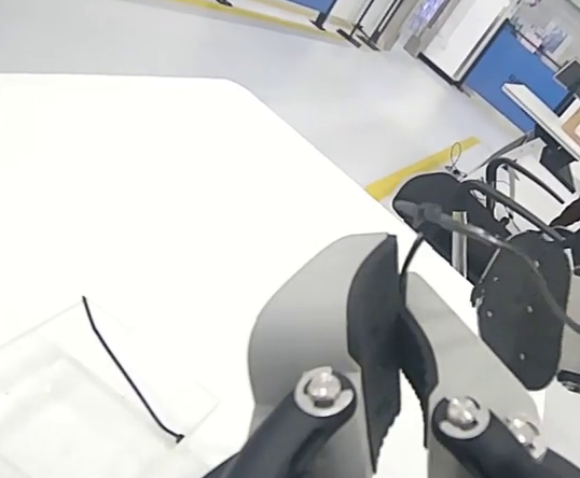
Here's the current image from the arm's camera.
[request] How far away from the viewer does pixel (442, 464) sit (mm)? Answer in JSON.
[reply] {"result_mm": 83}
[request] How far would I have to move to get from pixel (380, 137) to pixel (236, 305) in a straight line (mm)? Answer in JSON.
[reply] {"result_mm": 3171}
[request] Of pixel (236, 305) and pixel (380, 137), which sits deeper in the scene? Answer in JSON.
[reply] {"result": "pixel (380, 137)"}
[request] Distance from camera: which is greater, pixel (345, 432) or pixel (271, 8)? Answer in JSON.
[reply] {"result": "pixel (271, 8)"}
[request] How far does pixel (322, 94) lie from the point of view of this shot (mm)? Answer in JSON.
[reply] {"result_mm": 3366}
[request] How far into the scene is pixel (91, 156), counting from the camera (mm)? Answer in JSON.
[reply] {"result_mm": 473}
